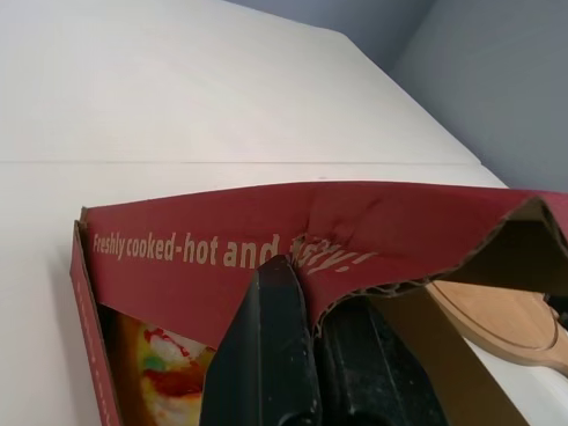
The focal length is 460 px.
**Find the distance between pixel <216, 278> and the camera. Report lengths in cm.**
~12.2 cm.

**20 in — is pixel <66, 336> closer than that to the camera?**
Yes.

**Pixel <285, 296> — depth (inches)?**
~2.8 in.

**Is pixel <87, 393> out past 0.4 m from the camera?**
No.

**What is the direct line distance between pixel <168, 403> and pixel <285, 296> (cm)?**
~16.1 cm.

